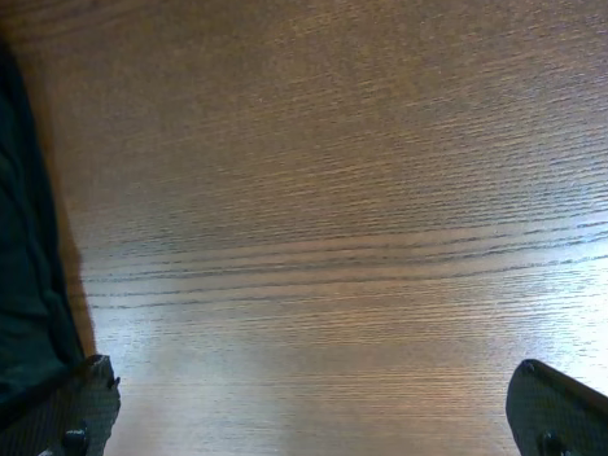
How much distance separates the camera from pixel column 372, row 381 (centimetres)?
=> Estimated at 27.0 cm.
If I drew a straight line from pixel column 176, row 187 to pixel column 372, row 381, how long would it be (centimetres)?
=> Straight line: 17.3 cm.
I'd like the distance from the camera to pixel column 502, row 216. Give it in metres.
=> 0.209 m, roughly.
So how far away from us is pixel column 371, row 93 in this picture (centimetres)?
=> Roughly 20.3 cm from the viewpoint.
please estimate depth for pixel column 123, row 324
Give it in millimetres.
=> Roughly 309 mm.
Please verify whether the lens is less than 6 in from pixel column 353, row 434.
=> no
